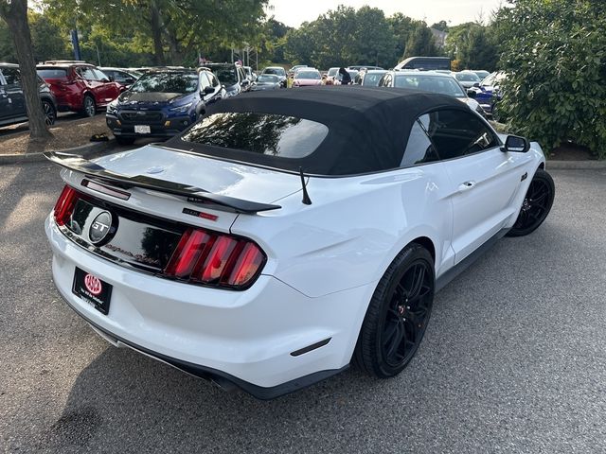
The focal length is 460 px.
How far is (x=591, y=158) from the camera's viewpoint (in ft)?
28.7

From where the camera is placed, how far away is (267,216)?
193cm

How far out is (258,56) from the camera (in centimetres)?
6000

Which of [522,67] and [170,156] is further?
[522,67]

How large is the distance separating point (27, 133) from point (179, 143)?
9033mm

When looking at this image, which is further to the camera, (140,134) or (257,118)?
(140,134)

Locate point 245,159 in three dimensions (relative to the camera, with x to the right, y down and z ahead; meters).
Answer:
(-0.34, -0.40, 2.71)

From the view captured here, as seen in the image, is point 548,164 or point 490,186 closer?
point 490,186

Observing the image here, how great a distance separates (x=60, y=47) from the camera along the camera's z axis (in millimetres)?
34938

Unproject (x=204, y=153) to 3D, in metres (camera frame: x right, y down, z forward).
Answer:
(-0.63, -0.47, 2.90)

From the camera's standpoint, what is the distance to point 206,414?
2.37 meters

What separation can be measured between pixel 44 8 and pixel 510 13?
13.3 meters

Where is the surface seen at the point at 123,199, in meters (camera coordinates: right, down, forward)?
(-0.85, -0.13, 2.15)

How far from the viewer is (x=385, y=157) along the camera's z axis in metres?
2.70

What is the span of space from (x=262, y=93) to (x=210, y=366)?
2.21m

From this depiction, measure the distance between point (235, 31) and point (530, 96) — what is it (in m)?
13.1

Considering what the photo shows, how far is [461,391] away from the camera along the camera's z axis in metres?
2.57

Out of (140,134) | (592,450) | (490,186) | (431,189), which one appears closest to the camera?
(592,450)

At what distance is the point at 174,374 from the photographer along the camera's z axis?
267cm

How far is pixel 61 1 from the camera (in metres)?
13.4

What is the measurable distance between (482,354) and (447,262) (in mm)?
636

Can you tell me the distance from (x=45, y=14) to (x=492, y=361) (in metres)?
16.4

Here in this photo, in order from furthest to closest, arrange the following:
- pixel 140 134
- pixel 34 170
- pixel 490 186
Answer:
pixel 140 134, pixel 34 170, pixel 490 186
